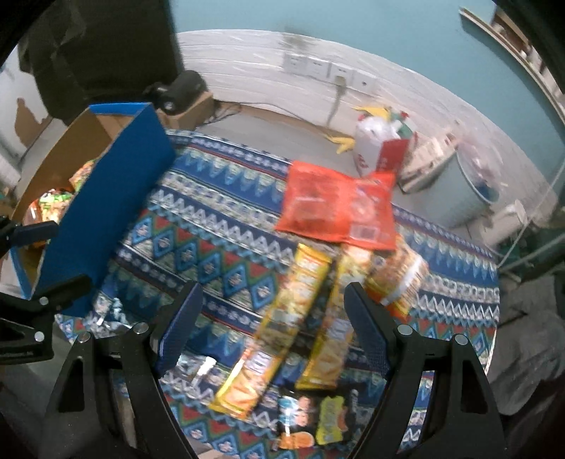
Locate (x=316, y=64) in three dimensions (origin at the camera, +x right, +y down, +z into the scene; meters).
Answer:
(0.148, -0.563, 0.582)

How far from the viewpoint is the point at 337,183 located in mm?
244

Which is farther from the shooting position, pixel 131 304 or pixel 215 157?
pixel 215 157

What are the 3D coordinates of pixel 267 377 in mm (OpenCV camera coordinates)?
(-6, 153, 186)

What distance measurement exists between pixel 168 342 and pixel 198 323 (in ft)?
0.610

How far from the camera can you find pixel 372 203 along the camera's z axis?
226 millimetres

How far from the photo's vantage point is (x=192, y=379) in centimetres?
19.6

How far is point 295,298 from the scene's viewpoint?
223 mm

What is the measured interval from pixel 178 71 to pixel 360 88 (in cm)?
78.0

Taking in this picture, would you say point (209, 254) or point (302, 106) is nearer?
point (209, 254)

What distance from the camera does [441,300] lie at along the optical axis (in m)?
0.238

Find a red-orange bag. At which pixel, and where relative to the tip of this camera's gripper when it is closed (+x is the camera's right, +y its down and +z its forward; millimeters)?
[339, 208], offset (74, -59, 109)

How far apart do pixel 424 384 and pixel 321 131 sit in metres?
0.898

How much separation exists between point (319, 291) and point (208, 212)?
0.574ft

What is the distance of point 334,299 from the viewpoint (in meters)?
0.221

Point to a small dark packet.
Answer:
[314,420]

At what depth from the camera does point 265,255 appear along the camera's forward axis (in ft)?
0.887

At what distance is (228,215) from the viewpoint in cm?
28.3

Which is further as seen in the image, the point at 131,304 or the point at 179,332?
the point at 131,304
